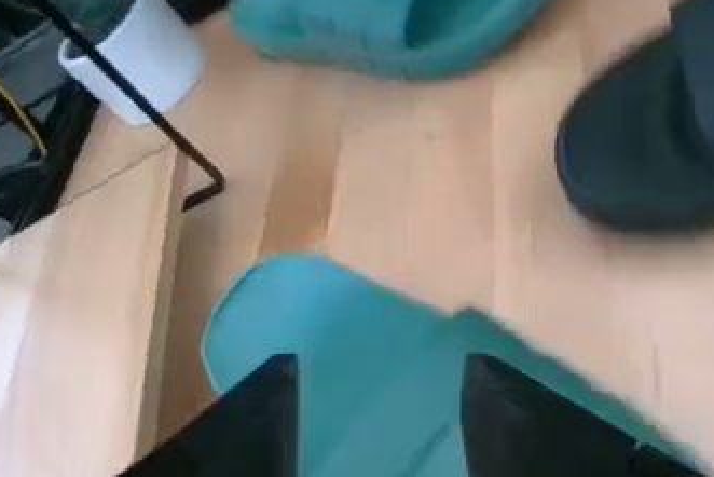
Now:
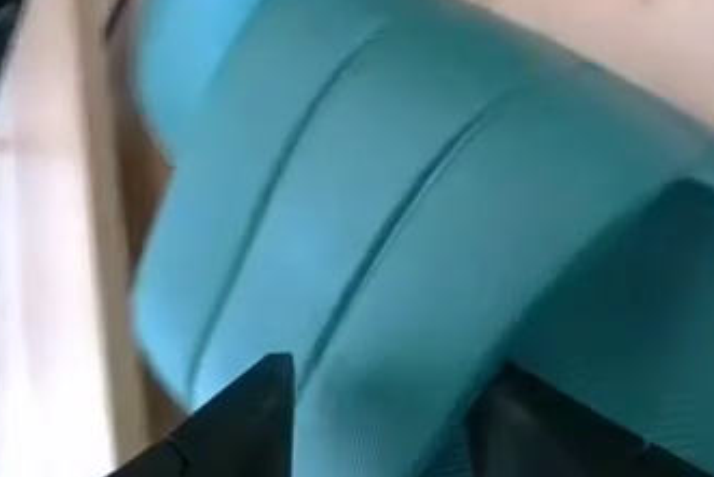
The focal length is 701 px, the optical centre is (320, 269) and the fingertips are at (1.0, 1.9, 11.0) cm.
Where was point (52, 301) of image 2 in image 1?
[55, 436]
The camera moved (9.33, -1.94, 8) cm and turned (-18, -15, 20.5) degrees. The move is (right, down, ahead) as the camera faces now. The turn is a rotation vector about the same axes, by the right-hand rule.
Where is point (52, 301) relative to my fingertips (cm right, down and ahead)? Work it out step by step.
In image 1: (55, 436)
Lens distortion: small
Without the rotation = (55, 436) rotated by (18, 15, -20.5) degrees = (284, 257)
Shift in x = 284 − 52 = 232 px
Pixels from centre = 284 − 320 = -36 px
Depth = (focal length × move right − pixels from centre × move ahead) ÷ shift = (701 × 9.33 − (-36) × 8) ÷ 232 = (6540.33 − (-288)) ÷ 232 = 6828.33 ÷ 232 = 29.4 cm
Right of the camera = (x − centre x) × depth ÷ focal length = (52 − 320) × 29.4 ÷ 701 = -11.2 cm
Down from the camera = (y − centre y) × depth ÷ focal length = (301 − 269) × 29.4 ÷ 701 = 1.3 cm
Offset = (right, down, depth) − fingertips = (-11.2, 1.3, 29.4) − (1.0, 1.9, 11.0) = (-12.2, -0.6, 18.4) cm
Would the fingertips close on that exact spot? no
